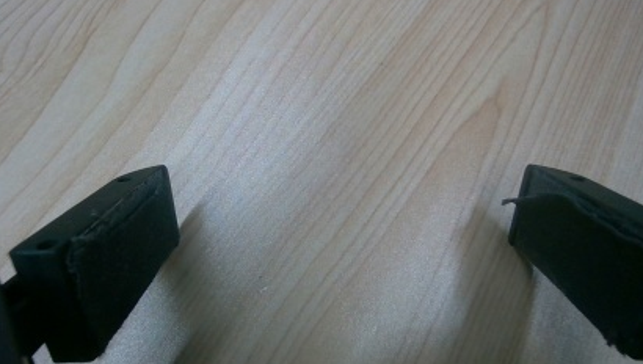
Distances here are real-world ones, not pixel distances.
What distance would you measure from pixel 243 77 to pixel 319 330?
3.28 inches

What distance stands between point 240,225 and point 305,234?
0.018m

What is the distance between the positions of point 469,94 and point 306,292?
0.082 meters

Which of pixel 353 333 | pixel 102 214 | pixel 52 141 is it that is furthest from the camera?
pixel 52 141

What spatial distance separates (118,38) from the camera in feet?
0.403

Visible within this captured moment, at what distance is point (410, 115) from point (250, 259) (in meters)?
0.067

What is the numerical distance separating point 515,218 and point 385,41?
0.074m

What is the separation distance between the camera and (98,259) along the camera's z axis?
0.186 ft

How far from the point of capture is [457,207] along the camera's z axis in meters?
0.098

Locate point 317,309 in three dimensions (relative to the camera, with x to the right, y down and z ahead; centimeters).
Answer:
(-0.1, 3.3, 8.7)

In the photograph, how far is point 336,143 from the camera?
10.6 cm

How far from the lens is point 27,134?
10.7 centimetres

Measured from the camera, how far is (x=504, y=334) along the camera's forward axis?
0.278 feet

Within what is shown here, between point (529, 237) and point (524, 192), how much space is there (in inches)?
0.43

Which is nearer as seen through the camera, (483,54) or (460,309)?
(460,309)

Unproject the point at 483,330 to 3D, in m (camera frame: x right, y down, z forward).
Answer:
(0.041, 0.037, 0.085)

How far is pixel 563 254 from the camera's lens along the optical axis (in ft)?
0.231

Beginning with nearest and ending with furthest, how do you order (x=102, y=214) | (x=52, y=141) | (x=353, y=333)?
(x=102, y=214), (x=353, y=333), (x=52, y=141)

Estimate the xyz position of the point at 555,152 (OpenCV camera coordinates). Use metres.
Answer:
(0.072, -0.009, 0.105)

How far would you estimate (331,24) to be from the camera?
0.126 m

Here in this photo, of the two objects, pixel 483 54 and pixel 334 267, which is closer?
pixel 334 267

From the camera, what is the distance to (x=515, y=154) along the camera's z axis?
4.12 inches
